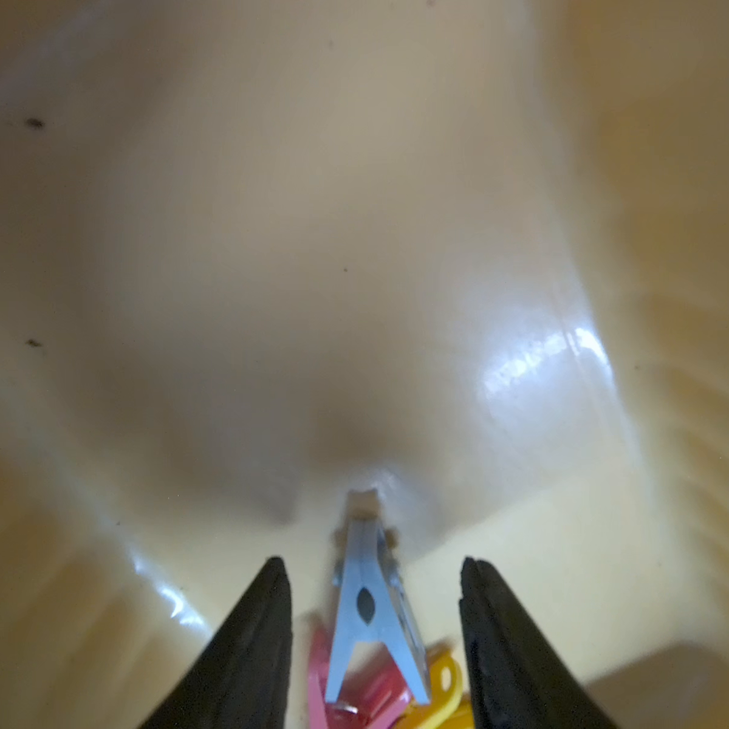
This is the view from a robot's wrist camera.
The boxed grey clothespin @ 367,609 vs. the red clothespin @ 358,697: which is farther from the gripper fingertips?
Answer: The red clothespin
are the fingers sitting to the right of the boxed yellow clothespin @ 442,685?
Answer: Nope
